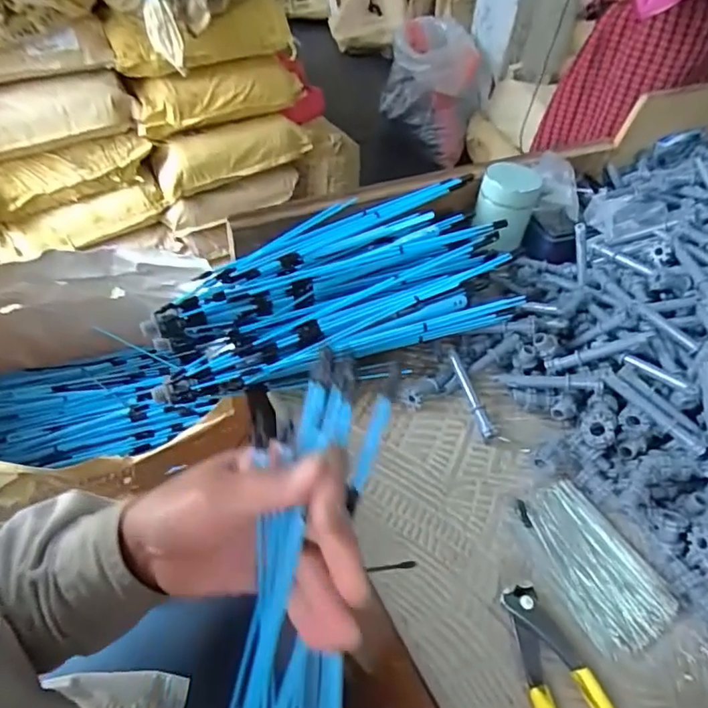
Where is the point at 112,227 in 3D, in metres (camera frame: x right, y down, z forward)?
(-0.613, -0.320, 1.357)

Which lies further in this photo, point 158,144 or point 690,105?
point 158,144

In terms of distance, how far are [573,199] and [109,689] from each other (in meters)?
0.70

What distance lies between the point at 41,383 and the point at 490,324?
58.9 cm

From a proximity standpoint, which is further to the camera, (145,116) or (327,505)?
(145,116)

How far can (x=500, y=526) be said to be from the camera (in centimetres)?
43.0

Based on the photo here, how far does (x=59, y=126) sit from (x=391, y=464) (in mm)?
1142

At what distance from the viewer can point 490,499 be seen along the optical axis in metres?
0.45

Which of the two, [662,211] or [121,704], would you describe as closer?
[121,704]

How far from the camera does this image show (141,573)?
270 mm

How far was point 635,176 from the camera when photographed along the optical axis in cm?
63.8

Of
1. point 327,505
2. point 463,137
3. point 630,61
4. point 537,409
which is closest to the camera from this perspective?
point 327,505

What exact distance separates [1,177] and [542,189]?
1.18m

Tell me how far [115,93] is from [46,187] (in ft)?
0.88

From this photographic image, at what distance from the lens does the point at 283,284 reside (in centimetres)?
50.3

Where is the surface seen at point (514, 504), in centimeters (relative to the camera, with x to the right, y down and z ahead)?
(13.2, 12.4, 44.2)

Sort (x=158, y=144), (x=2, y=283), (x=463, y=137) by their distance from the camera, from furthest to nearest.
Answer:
(x=463, y=137), (x=158, y=144), (x=2, y=283)

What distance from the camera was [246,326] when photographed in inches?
19.39

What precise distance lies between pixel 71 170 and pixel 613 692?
137.6cm

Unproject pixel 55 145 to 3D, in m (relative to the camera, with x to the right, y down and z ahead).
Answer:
(-0.659, -0.461, 1.185)

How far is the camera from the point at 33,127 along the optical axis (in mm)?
1147

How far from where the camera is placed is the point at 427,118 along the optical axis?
2144mm

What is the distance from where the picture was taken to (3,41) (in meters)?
1.02
